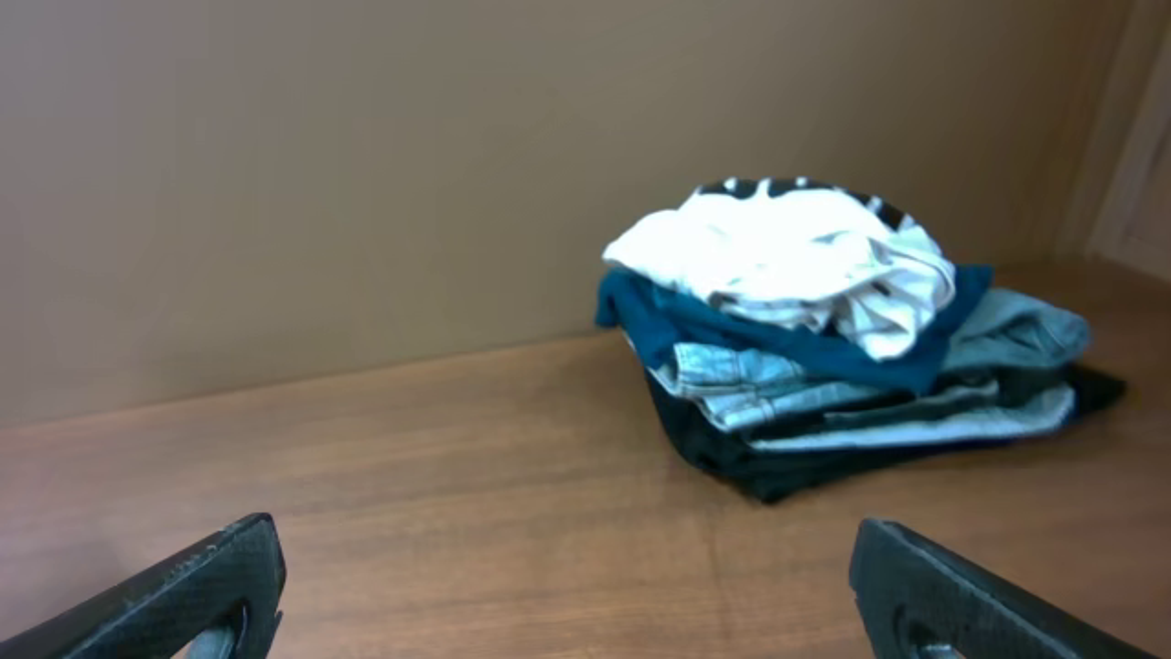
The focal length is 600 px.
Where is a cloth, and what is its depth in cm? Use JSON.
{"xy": [787, 255], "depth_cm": 39.8}
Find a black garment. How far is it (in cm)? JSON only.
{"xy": [765, 475], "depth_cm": 38.5}
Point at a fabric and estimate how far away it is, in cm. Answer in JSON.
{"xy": [745, 385], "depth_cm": 40.6}
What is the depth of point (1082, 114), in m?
0.554
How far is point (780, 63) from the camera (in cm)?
52.3
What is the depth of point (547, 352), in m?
0.624
